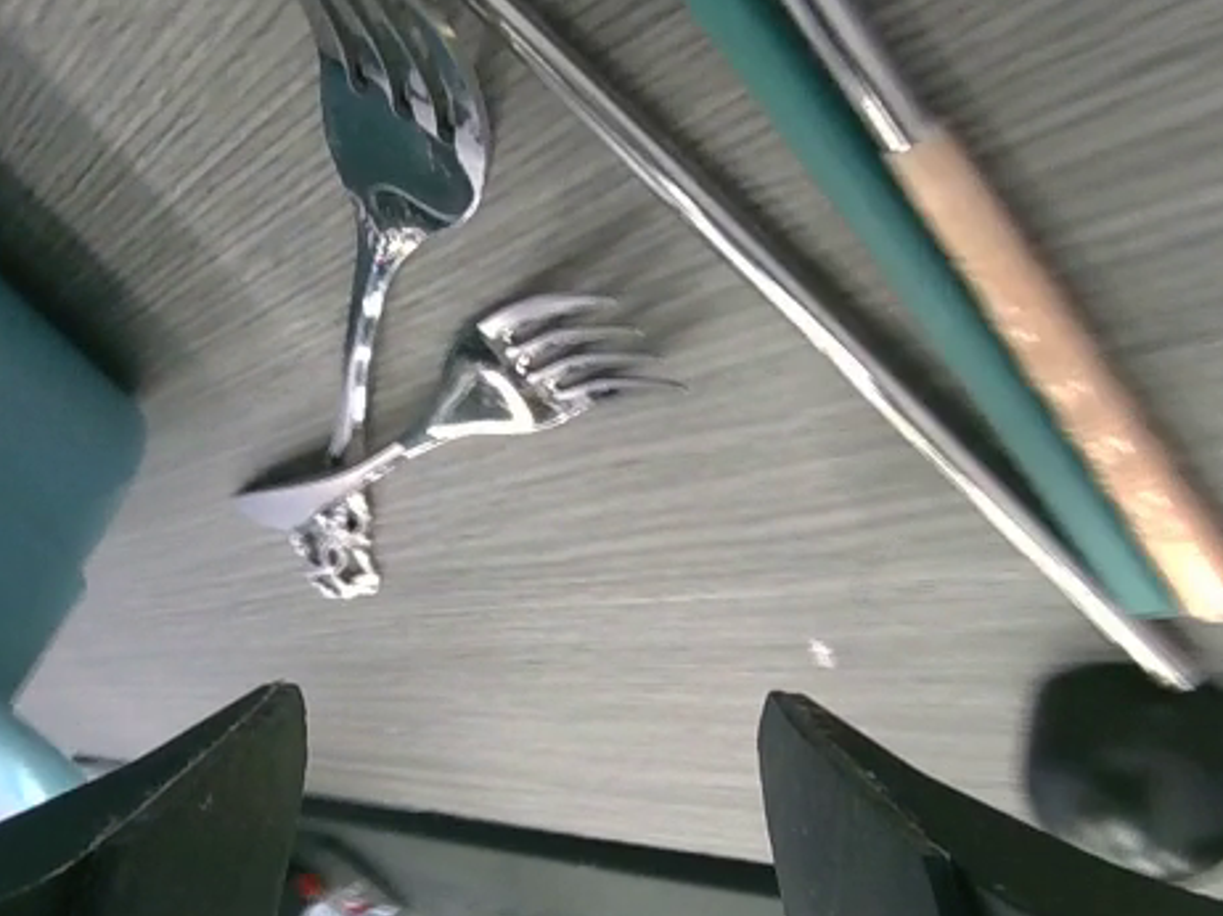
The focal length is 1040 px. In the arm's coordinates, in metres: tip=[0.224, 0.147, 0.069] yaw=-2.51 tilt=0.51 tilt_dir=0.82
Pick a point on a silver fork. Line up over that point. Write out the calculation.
Silver fork: at (403, 112)
Going straight down, the gripper lands at: (681, 457)
Offset right in the image ≈ -0.047 m
Offset up in the image ≈ 0.051 m
Image right, in the arm's axes = (cos(yaw), sin(yaw)) = (cos(-2.51), sin(-2.51)) = (-0.807, -0.590)
Image up, in the arm's axes = (-sin(yaw), cos(yaw)) = (0.590, -0.807)
Move = offset right × image right + offset up × image up = -0.047 × (-0.807, -0.590) + 0.051 × (0.590, -0.807) = (0.068, -0.013) m
Goal = tip + move = (0.224, 0.147) + (0.068, -0.013) = (0.292, 0.134) m
Distance to move = √(0.068² + (-0.013)²) = 0.069 m
Already lined up (within 0.02 m)? 0.069 ≥ 0.02, so no
